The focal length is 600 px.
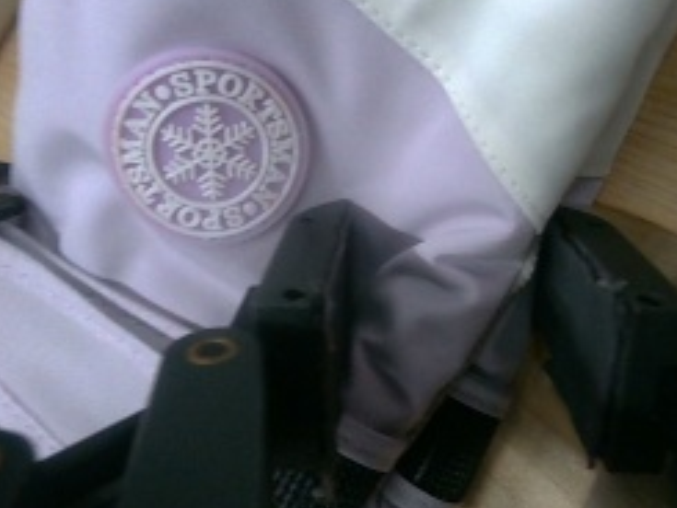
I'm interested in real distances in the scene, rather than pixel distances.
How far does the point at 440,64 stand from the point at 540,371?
0.179 ft

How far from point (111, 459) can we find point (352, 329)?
37 millimetres

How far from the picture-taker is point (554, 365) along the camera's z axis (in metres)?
0.085

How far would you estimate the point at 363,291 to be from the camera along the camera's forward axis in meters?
0.091

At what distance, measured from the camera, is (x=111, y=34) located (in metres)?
0.087

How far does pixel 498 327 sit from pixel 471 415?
0.020m

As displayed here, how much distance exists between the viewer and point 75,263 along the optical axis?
11.6 cm

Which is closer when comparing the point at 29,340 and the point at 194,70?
the point at 194,70

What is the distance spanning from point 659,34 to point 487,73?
0.085ft

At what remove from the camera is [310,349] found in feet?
0.228

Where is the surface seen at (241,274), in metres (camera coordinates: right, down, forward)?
(-0.015, 0.003, 0.096)

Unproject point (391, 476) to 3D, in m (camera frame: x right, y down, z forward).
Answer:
(0.009, 0.035, 0.097)

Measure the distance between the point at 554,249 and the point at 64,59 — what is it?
78 mm

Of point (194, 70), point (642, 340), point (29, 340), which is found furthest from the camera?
point (29, 340)

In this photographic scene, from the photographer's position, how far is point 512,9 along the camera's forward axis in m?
0.076

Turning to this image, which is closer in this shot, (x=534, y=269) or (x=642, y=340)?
(x=642, y=340)

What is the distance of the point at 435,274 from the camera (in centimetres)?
8.6

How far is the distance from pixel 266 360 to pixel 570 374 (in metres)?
0.041

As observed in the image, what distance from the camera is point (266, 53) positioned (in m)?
0.085

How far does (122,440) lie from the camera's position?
64mm

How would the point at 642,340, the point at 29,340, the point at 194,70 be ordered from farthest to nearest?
the point at 29,340, the point at 194,70, the point at 642,340

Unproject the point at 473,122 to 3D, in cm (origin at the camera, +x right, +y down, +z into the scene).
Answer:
(1.9, -1.9, 8.3)

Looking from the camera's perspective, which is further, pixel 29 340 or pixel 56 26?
pixel 29 340
